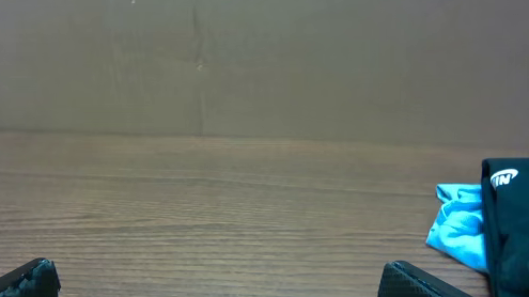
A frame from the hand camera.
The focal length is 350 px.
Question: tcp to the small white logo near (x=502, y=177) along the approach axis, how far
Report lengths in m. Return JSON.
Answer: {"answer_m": 0.234}

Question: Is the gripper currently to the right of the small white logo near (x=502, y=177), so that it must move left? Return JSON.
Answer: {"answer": false}

